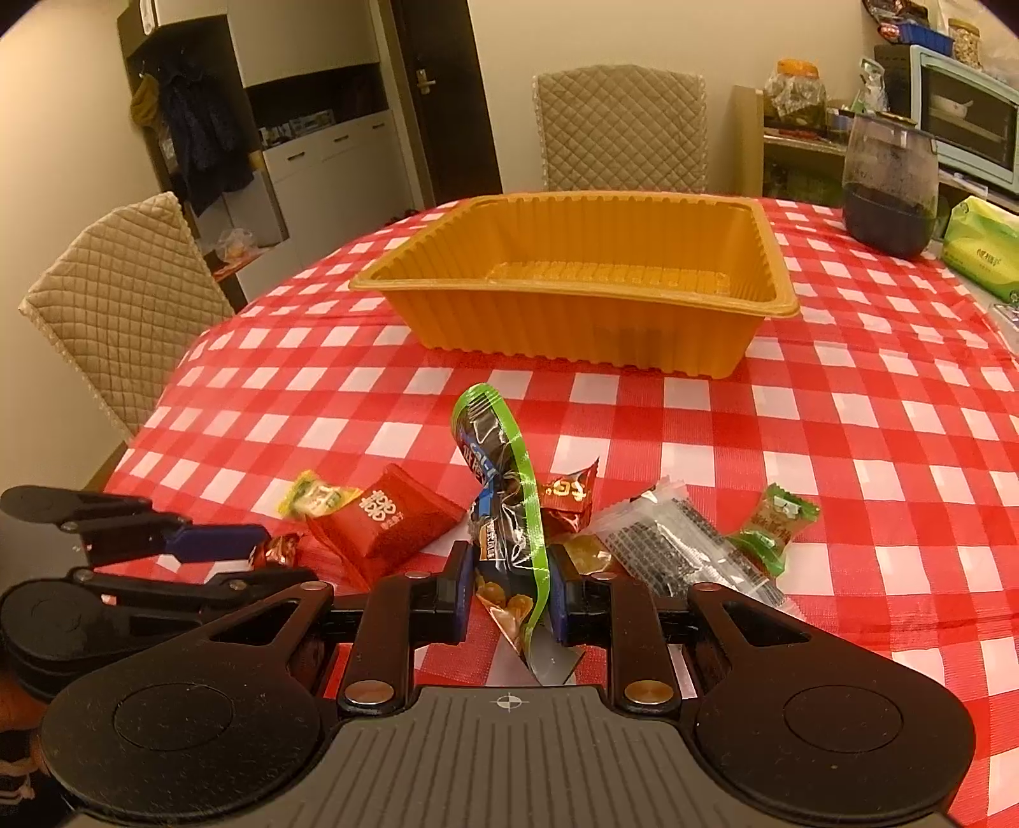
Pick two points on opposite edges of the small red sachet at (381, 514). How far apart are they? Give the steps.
Real size ≈ 3.6 cm
Edge pixels: (364, 490), (412, 555)
Size in the image = sqrt((412 - 364)^2 + (555 - 490)^2) = 81 px
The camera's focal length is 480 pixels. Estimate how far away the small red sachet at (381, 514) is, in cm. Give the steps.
Distance from the camera = focal length * real size / size in the image = 480 * 3.6 / 81 = 21.3 cm
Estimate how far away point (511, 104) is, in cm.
119.6
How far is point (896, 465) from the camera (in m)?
0.198
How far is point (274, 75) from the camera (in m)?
1.645
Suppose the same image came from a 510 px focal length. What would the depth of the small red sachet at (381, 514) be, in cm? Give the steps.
Distance from the camera = focal length * real size / size in the image = 510 * 3.6 / 81 = 22.7 cm
